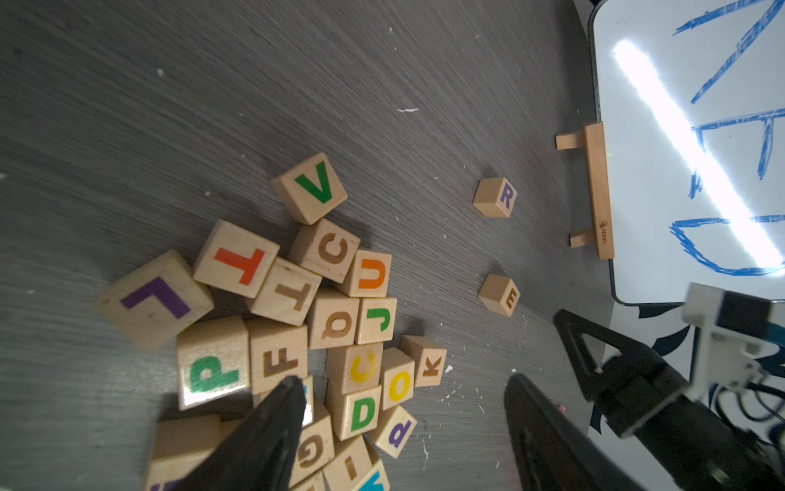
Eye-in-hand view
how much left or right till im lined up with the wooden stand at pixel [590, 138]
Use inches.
Right by 10.3 inches.
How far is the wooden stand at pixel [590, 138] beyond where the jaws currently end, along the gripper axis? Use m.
Approx. 0.325 metres.
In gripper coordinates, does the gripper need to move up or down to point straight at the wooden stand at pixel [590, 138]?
Up.
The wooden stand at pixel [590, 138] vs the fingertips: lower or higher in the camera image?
Higher.
